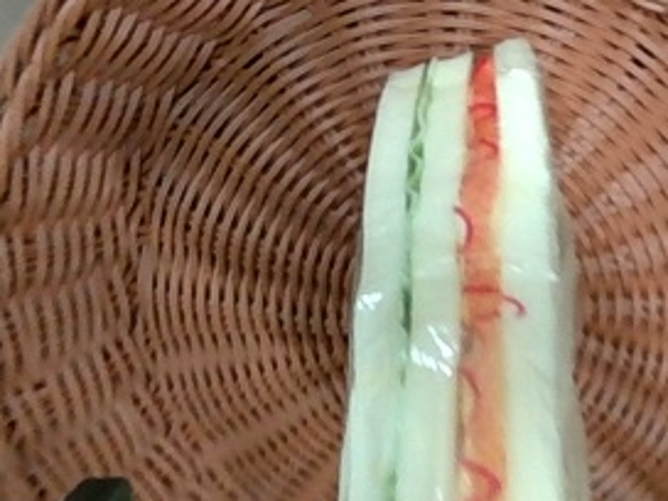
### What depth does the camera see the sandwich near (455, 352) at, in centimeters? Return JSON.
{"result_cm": 22.3}

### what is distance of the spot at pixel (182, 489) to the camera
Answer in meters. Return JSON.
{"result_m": 0.339}

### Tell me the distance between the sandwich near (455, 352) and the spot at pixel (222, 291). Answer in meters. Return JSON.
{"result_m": 0.124}

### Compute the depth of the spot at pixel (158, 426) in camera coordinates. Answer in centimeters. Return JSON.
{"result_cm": 34.1}

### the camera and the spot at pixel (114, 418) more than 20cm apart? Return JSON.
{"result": true}

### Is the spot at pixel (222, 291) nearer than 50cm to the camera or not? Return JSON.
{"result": true}

